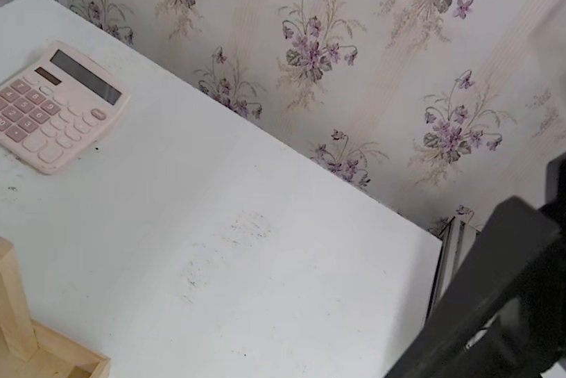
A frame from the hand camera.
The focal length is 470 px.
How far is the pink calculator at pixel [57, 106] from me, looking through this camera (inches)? 21.9
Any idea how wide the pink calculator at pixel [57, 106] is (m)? 0.149
